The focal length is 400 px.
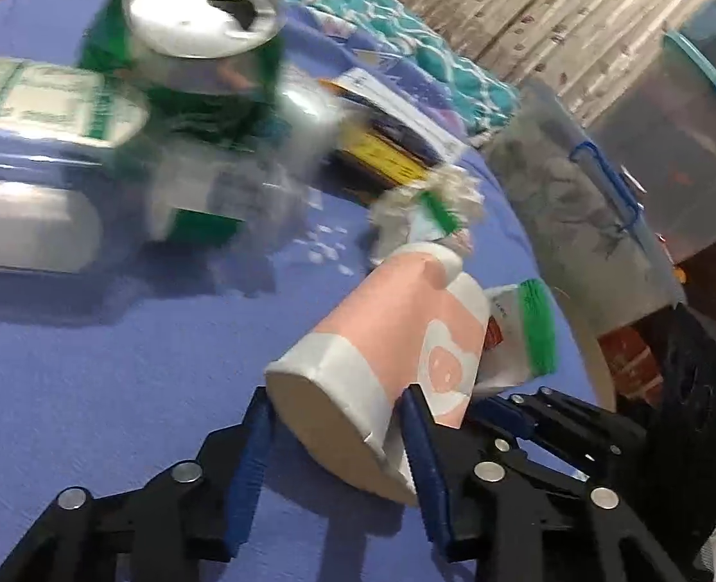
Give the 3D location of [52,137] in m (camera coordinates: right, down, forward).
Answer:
(-0.078, -0.041, 0.073)

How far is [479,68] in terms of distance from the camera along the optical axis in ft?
2.674

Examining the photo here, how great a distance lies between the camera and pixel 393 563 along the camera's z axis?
13.5cm

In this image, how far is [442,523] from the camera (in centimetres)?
6.6

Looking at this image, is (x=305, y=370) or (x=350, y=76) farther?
(x=350, y=76)

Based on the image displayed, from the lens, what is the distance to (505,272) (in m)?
0.376

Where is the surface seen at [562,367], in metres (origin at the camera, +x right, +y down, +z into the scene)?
(0.204, 0.074, 0.350)

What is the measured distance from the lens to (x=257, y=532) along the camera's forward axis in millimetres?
111

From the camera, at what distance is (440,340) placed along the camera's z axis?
5.32 inches

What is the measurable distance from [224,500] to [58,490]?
61 millimetres

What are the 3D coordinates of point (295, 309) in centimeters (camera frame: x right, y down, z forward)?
(-2.9, 0.9, 17.8)

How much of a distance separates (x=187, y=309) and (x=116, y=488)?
7.3cm

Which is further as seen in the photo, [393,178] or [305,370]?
[393,178]

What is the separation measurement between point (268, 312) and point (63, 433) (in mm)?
99

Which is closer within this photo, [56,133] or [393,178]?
[56,133]

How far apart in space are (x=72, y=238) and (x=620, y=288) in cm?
67.2

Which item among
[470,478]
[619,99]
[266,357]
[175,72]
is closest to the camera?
[470,478]

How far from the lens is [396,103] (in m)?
0.307

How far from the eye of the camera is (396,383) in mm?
114

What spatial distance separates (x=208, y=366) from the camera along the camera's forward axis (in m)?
0.135

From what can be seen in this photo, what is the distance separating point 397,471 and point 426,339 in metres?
0.045

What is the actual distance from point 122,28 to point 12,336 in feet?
0.341

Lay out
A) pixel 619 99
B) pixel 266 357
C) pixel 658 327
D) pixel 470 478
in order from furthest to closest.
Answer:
pixel 658 327 → pixel 619 99 → pixel 266 357 → pixel 470 478
